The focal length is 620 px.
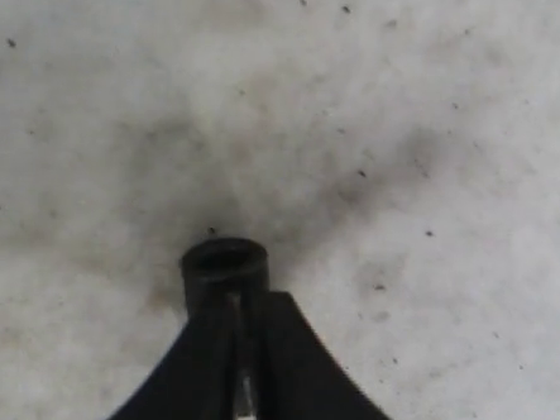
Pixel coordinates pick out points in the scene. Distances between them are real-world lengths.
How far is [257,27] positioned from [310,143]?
28mm

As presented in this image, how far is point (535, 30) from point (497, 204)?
43mm

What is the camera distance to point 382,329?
16.3cm

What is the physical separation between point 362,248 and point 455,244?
1.07 inches

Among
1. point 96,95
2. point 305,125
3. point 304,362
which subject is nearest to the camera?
point 304,362

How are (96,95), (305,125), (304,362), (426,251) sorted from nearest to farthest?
(304,362), (96,95), (305,125), (426,251)

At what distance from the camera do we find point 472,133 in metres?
0.153

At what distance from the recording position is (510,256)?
172mm

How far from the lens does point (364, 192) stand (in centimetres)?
14.6

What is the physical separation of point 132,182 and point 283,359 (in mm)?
51

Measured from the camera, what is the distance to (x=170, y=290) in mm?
135

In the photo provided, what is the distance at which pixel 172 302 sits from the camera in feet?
0.447

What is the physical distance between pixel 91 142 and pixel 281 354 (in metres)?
0.055

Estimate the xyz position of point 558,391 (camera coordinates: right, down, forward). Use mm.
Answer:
(82, 53, 199)

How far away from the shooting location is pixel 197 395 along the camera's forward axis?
8.1 centimetres

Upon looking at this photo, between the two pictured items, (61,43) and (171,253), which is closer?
(61,43)

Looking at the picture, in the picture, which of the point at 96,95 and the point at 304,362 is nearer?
the point at 304,362

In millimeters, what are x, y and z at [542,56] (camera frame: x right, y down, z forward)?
(62, -37, 153)

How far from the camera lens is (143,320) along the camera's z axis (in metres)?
0.135

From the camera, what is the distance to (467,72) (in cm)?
14.6

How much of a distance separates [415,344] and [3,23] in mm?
125

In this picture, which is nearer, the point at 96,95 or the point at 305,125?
the point at 96,95

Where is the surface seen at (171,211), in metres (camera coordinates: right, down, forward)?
(-0.023, 0.000, 0.128)
